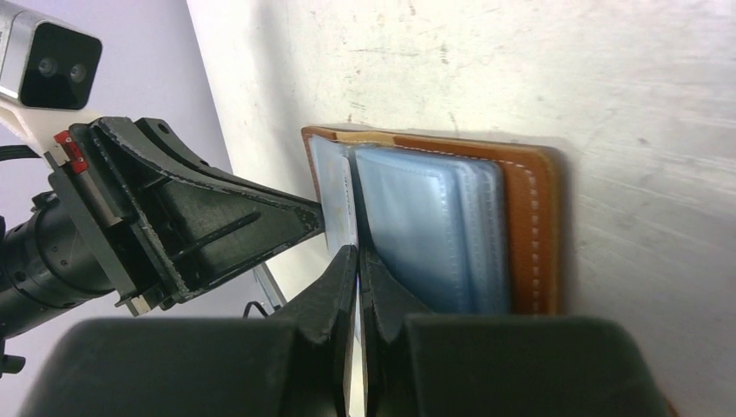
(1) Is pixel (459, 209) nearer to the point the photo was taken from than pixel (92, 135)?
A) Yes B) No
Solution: A
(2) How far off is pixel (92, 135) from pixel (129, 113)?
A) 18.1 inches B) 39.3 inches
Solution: A
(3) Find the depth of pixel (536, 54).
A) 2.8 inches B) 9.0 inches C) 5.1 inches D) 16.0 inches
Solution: A
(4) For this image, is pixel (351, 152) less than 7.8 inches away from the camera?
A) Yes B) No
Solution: A
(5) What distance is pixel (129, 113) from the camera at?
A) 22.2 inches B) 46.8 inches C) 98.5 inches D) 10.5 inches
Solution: A
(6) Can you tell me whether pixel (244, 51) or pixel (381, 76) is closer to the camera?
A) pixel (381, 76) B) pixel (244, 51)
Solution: A
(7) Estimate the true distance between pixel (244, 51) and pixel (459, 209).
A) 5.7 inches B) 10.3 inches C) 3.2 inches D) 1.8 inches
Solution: B
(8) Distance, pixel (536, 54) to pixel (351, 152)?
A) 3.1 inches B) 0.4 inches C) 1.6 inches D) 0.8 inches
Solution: A
